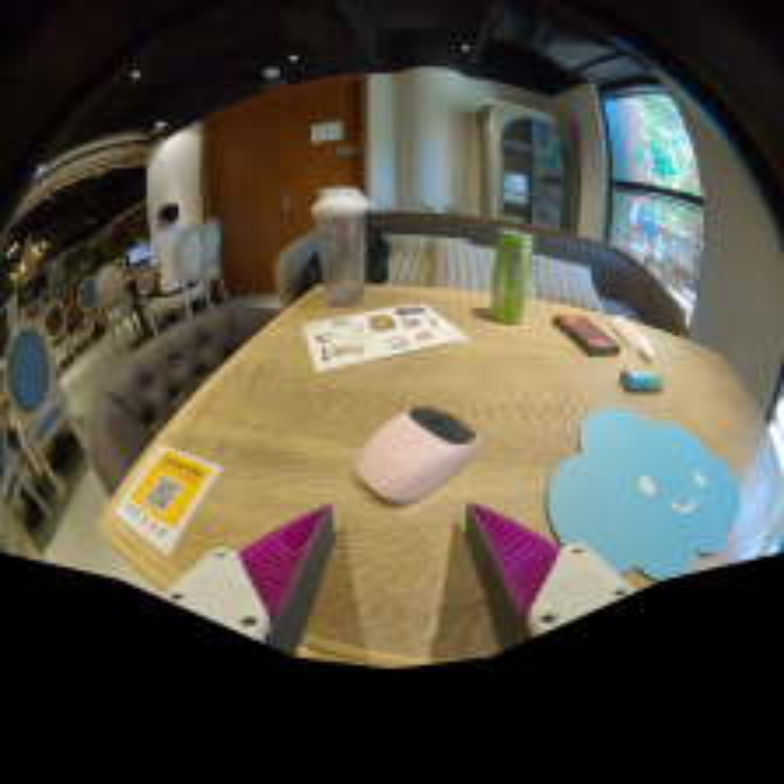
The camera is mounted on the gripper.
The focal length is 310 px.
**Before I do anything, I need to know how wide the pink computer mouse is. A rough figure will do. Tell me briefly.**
About 0.06 meters.

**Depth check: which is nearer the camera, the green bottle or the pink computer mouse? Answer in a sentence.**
The pink computer mouse is in front.

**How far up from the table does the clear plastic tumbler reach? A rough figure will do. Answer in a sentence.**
It's 0.21 meters tall.

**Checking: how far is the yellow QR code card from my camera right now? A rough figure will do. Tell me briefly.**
Maybe 0.21 meters.

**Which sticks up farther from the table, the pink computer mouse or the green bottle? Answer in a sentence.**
It's the green bottle.

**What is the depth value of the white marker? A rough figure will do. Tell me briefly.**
0.45 meters.

